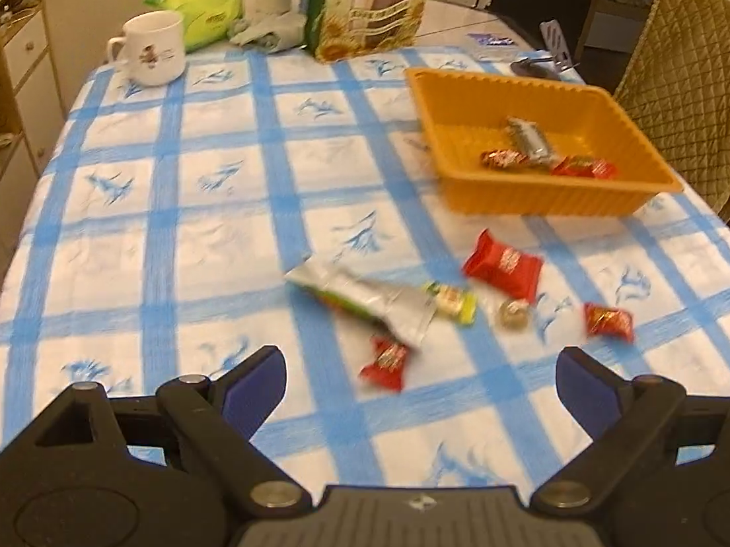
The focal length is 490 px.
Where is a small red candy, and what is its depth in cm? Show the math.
Position in the image: (509, 270)
Edges: (474, 251), (538, 283)
Size in the image = √((538 − 474)² + (283 − 251)²) = 72 px
Physical size ≈ 6.2 cm
Depth = focal length × physical size ÷ size in the image = 490 × 6.2 ÷ 72 = 42.2 cm
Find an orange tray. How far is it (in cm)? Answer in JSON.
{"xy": [465, 109], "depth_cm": 58.4}
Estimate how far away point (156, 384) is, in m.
0.29
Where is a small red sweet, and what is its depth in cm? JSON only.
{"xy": [384, 371], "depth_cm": 32.2}
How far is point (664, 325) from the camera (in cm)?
41.3
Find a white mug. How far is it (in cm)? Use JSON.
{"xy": [153, 43], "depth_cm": 52.3}
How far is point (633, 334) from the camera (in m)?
0.40
